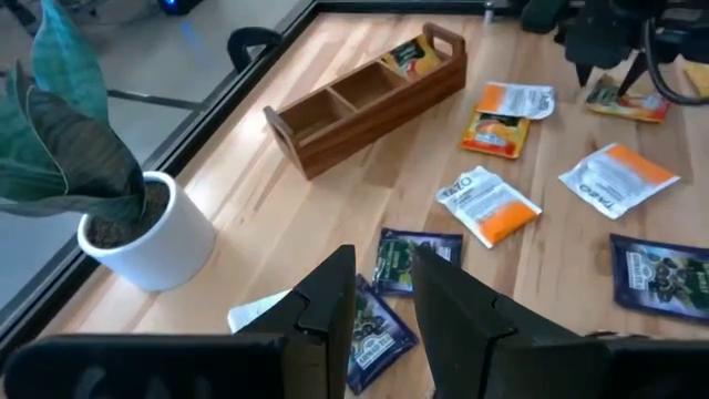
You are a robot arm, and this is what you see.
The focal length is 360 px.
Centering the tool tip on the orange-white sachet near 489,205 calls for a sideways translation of 11.6cm to the right.
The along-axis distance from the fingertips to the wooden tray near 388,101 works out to 33.2cm.
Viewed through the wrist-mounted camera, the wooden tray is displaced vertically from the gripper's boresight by 2.4cm up.
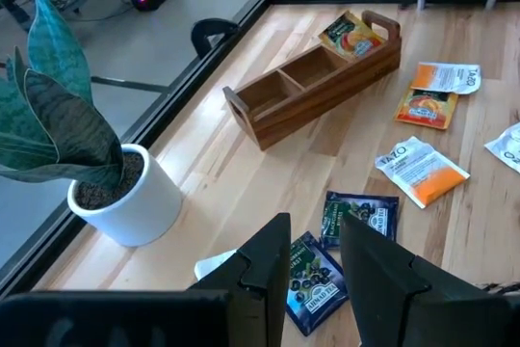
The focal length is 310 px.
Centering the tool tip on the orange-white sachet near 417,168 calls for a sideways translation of 12.7cm to the right.
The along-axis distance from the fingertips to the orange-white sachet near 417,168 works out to 22.9cm.
